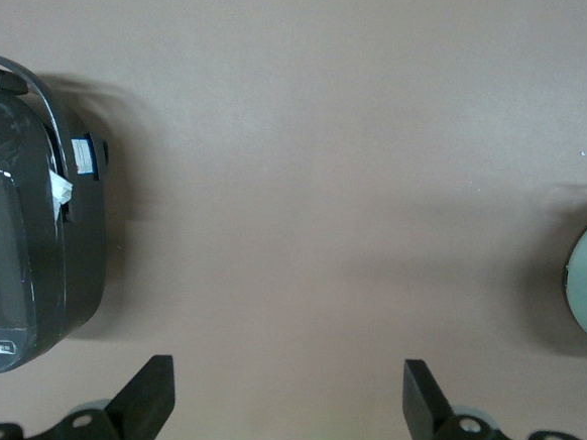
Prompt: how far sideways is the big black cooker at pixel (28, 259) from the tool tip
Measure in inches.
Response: Left 12.3 inches.

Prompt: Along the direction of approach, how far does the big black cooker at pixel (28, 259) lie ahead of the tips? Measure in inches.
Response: 10.8 inches.

